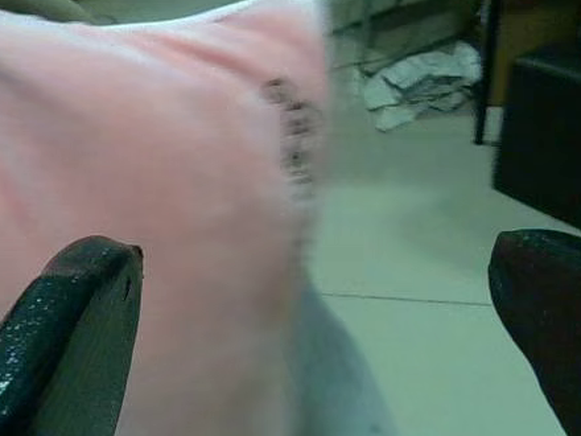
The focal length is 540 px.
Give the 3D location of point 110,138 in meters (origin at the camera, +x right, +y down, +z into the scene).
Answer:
(-0.070, -0.031, 0.205)

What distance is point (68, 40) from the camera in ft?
0.649

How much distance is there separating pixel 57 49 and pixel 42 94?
1.7cm

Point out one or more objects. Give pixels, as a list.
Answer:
- pillow [110,204]

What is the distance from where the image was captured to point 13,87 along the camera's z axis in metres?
0.190

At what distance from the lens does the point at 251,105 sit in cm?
24.9

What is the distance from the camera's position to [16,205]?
19.3cm

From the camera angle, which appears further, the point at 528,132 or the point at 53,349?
the point at 528,132

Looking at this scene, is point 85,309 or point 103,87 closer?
point 85,309

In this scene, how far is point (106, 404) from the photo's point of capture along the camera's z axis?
81 millimetres

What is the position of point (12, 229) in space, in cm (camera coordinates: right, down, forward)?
(-10.2, 0.4, 19.3)

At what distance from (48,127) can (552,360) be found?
0.594 feet

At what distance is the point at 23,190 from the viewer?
0.635ft

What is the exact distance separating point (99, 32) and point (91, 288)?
0.539 ft

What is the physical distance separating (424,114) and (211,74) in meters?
1.232

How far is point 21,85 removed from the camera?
191 millimetres

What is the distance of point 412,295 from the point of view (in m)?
0.969

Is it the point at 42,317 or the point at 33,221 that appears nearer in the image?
the point at 42,317
